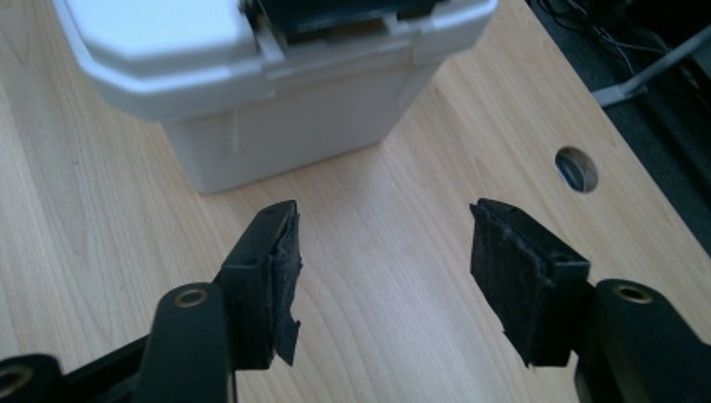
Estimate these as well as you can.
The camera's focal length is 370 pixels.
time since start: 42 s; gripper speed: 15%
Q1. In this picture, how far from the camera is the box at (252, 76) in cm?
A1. Roughly 13.8 cm

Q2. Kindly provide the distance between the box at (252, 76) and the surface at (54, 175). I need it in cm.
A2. Roughly 17.3 cm

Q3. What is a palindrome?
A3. It's a word or phrase that reads the same forwards and backwards, such as "level".

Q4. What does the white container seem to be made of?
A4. Plastic

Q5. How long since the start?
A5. 42 s

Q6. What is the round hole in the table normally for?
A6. Passing cables through

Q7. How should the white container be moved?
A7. Grip it firmly by its sides and keep it upright in case there's something inside.

